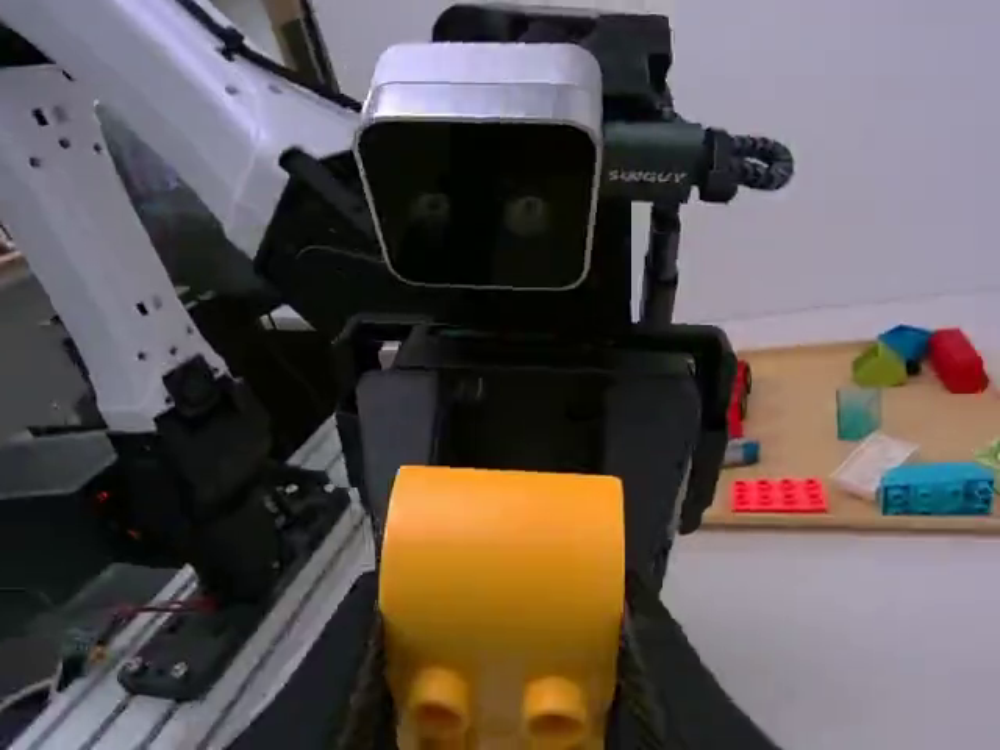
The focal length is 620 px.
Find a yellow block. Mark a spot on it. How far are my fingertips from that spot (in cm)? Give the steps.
Where the fingertips would meet: at (506, 606), depth ~ 9.5 cm
Yellow block: at (503, 549), depth ~ 8.1 cm
Forward = object depth - fingertip depth = 8.1 - 9.5 = -1.4 cm
Right of the fingertips ~ 0.0 cm
Down from the fingertips ~ -1.3 cm
Distance = sqrt(forward**2 + right**2 + down**2) = sqrt((-1.4)**2 + 0.0**2 + (-1.3)**2) = 1.9 cm
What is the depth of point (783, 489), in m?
0.449
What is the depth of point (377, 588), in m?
0.083
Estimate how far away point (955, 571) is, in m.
0.369
